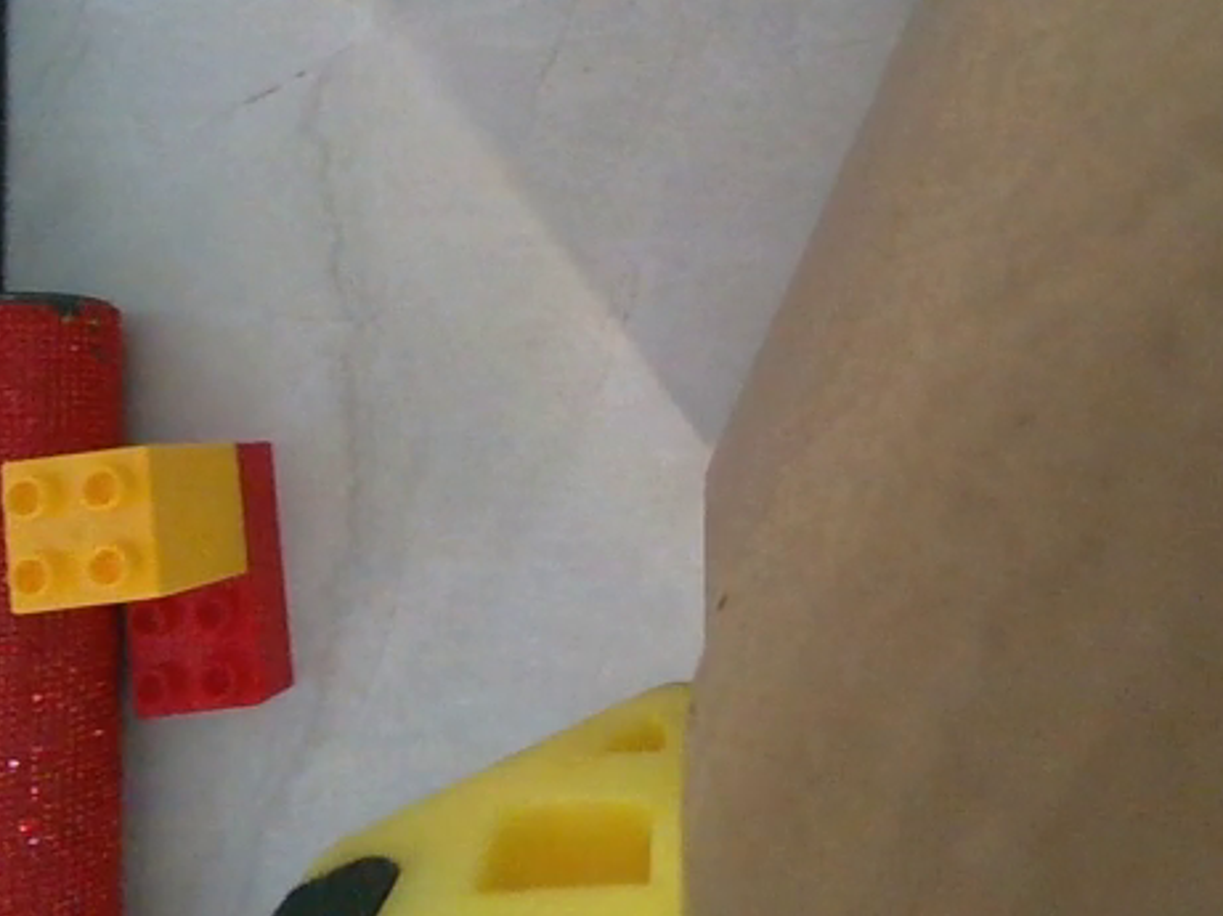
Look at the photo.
Q: What's the minimum gripper opening that fits around the yellow brick near (139,521)? Give it in mm.
A: My estimate is 31 millimetres.
Q: How far do you reckon the red roller near (22,890) is from the yellow brick near (139,521)? Give it in mm.
A: It's about 93 millimetres.
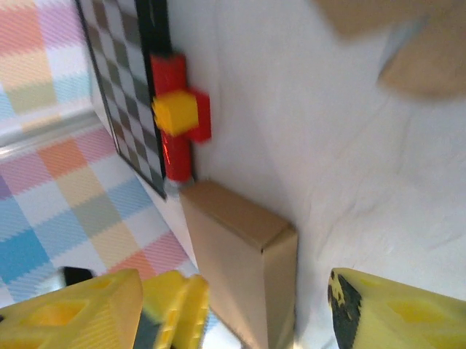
Q: What's the minimum gripper opening that fits around the red block near (169,68)? Give it in mm.
A: My estimate is 39 millimetres.
Q: How far do you reckon the yellow brick near (175,109) is from the box near (245,245)? Give it in mm.
A: It's about 173 millimetres.
